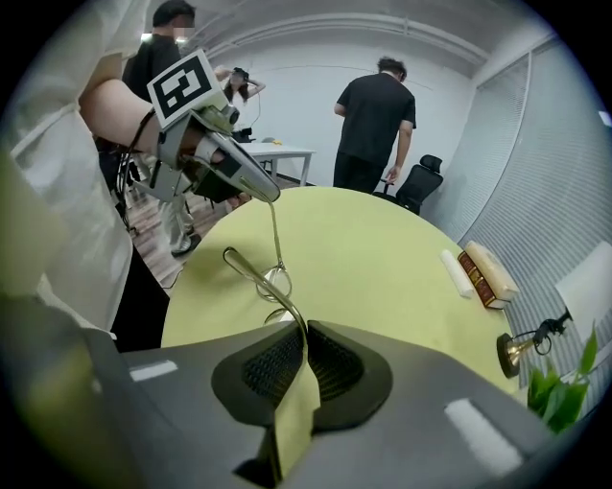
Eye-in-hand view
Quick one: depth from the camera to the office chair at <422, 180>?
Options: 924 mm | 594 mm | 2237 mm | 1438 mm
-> 1438 mm
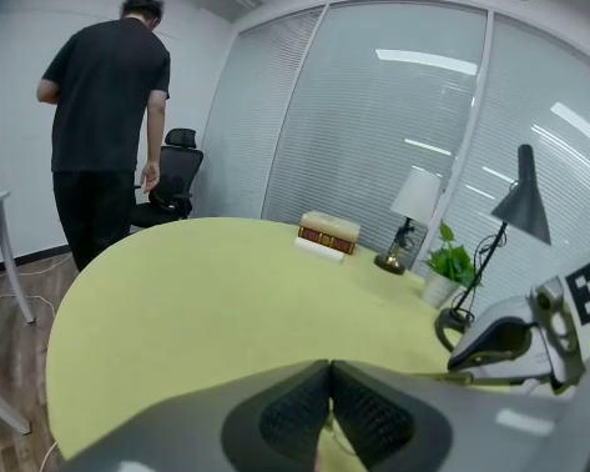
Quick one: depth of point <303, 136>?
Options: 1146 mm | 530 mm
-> 1146 mm
